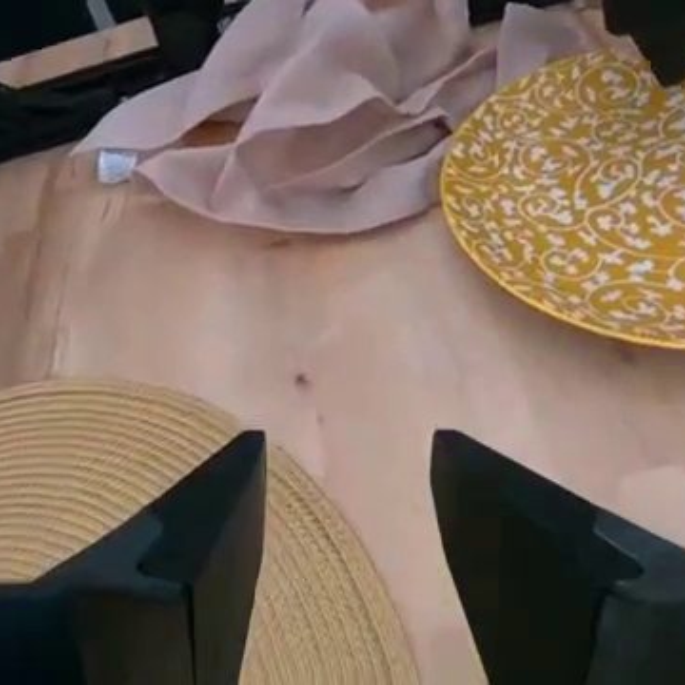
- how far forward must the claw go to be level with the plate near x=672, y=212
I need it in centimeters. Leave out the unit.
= 20.0
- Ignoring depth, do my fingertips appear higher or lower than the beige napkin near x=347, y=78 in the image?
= lower
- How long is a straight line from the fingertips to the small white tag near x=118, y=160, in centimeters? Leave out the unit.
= 36.3
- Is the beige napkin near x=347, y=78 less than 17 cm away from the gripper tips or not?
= no
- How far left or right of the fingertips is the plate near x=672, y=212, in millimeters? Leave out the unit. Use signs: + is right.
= +172
